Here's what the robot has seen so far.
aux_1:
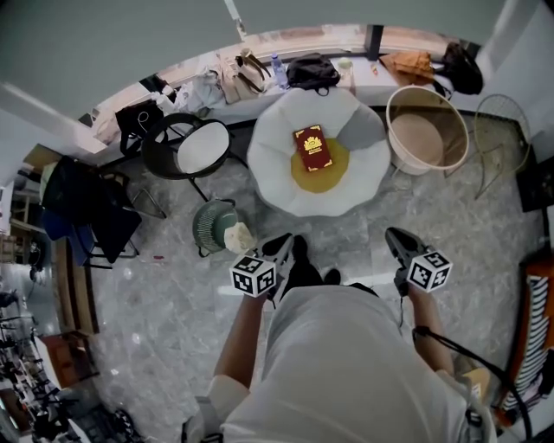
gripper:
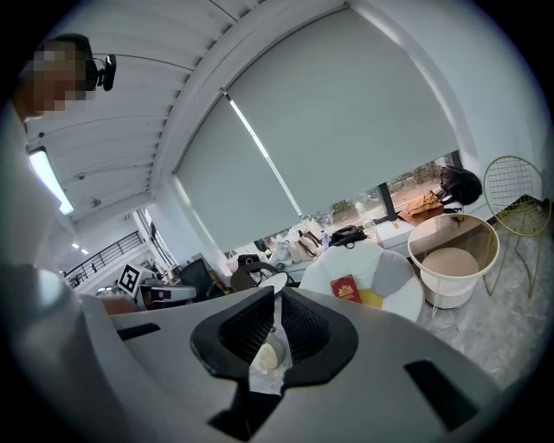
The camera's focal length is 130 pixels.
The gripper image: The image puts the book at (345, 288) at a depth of eight hundred twenty-two millimetres.
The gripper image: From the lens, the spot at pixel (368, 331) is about forty-three millimetres away.
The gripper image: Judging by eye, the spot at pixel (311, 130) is nine hundred ninety-four millimetres from the camera.
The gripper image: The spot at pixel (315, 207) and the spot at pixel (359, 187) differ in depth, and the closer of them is the spot at pixel (359, 187).
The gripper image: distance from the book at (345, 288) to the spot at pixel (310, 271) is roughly two hundred ninety-nine millimetres
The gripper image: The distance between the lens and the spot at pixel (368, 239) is nine hundred ninety-five millimetres.
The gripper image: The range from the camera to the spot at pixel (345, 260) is nine hundred fifteen millimetres.
